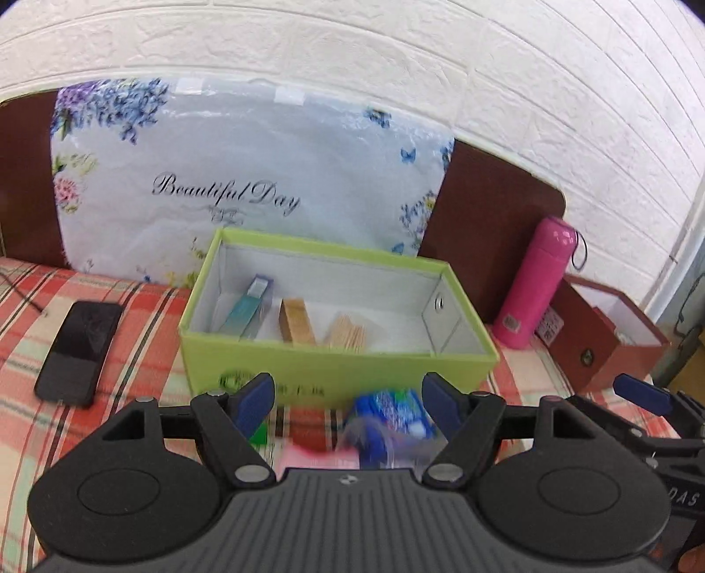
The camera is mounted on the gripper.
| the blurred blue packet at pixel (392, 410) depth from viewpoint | 25.5 cm |
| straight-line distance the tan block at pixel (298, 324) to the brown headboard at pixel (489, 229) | 27.4 cm |
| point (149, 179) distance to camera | 30.3 cm |
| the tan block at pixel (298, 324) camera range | 33.5 cm |
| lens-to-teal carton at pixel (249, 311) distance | 32.3 cm |
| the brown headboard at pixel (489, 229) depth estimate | 39.9 cm |
